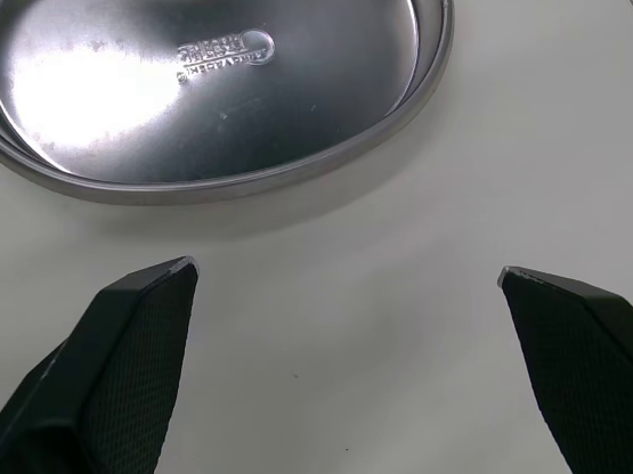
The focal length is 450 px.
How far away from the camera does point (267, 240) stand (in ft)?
0.506

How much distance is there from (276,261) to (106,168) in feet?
0.217

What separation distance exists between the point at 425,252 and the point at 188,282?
9.0 cm

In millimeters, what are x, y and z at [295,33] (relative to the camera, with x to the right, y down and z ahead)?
(-8, -78, 172)

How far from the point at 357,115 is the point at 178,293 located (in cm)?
10.7

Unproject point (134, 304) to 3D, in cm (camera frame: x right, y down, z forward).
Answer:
(-2.9, 1.1, 6.9)

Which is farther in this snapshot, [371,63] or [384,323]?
[371,63]

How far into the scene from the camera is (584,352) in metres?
0.071

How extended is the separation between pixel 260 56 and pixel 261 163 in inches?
1.68

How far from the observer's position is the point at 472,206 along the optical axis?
16.6cm

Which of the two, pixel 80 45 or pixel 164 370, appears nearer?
pixel 164 370

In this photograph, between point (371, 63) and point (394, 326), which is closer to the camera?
point (394, 326)

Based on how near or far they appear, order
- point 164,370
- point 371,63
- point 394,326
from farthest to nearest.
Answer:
point 371,63 → point 394,326 → point 164,370

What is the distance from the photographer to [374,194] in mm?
163

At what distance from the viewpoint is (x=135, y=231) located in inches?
5.90

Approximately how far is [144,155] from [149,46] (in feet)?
0.139

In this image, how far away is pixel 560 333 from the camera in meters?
0.078

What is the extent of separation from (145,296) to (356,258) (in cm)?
9.3

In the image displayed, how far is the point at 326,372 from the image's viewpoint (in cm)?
13.9

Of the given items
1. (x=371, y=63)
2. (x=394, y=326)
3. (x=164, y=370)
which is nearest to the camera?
(x=164, y=370)

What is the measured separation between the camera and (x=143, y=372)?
0.068m

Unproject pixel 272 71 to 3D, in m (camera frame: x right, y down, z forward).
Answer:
(-0.017, -0.063, 0.169)

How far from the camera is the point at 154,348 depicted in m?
0.074
